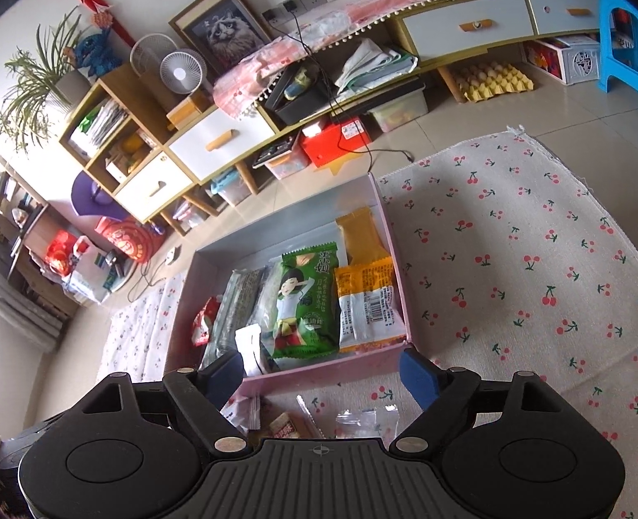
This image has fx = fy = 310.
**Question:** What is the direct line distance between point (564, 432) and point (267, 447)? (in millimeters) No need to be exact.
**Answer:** about 67 millimetres

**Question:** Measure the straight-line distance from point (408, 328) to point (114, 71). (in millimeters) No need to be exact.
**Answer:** about 1268 millimetres

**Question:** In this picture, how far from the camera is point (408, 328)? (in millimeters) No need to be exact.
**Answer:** about 189 millimetres

